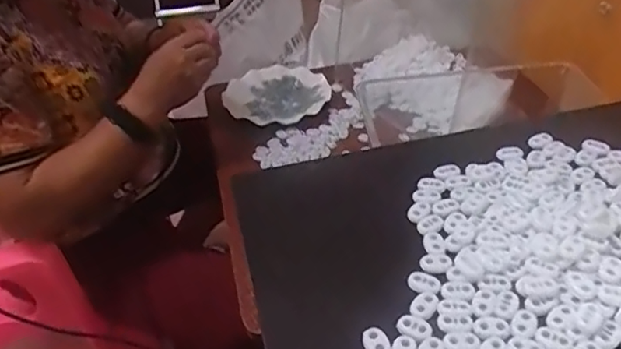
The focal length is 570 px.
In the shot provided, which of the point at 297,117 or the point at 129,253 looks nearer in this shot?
the point at 297,117

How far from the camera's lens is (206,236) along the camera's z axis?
1266 millimetres

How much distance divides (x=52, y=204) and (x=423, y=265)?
0.599 m

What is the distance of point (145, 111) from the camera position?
81.2 cm

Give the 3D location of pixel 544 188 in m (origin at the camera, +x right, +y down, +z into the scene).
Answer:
(0.187, 0.012, 0.460)

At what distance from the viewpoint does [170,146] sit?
0.981m

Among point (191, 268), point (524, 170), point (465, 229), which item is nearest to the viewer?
point (465, 229)

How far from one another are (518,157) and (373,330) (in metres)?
0.228

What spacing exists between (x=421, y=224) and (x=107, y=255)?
2.771 ft

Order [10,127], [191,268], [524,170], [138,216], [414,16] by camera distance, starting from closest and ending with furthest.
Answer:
[524,170] → [10,127] → [191,268] → [138,216] → [414,16]

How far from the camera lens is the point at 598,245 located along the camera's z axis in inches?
15.92

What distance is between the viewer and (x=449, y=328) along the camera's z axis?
0.367m

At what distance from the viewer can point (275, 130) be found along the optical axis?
946 millimetres

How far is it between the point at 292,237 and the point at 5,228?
1.916ft

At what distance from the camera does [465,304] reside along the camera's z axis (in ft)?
1.249

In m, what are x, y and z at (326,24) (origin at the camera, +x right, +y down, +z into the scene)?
(0.041, -0.382, 1.467)

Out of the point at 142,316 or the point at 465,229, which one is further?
the point at 142,316

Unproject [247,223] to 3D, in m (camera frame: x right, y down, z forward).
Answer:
(-0.049, 0.038, 0.444)

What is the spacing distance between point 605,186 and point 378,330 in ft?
0.771

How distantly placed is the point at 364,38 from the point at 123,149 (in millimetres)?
745

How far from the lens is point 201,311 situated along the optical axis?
0.980 meters

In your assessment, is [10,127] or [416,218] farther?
[10,127]

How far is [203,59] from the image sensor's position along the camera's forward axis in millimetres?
826
